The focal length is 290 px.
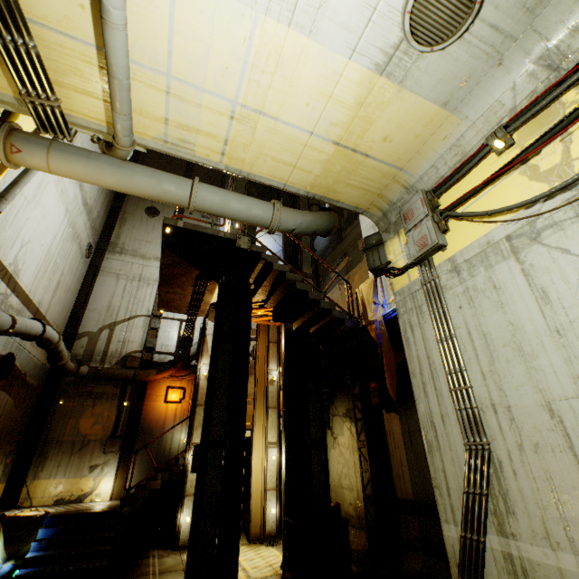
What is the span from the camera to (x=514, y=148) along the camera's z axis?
3.68 metres

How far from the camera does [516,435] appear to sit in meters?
3.11

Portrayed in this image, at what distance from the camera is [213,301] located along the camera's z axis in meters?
13.0

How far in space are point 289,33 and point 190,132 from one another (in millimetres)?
1926

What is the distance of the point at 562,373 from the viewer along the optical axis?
2.84 m

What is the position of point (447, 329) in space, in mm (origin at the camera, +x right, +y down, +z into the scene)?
(2232, 569, 4094)

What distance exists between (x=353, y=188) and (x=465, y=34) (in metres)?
2.46

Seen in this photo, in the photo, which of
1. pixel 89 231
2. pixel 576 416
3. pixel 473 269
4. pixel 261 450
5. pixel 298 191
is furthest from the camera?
pixel 89 231

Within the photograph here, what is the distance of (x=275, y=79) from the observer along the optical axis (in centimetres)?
379

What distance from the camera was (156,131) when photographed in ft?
14.4

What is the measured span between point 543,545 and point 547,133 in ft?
13.9

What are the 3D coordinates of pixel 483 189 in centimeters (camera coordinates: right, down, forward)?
(267, -137, 398)

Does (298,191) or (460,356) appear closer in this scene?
(460,356)

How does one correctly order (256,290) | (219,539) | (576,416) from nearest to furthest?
(576,416)
(219,539)
(256,290)

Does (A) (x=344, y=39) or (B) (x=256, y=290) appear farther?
(B) (x=256, y=290)

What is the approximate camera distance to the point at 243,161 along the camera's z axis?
487 cm

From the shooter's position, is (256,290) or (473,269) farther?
(256,290)

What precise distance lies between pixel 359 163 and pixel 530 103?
2.24m

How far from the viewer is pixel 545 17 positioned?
327 centimetres

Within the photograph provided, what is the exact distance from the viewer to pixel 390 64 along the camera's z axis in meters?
3.66

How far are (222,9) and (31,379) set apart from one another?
13339 millimetres

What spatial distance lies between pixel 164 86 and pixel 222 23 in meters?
1.11

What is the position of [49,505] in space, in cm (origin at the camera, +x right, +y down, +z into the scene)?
(-877, 788, 1057)
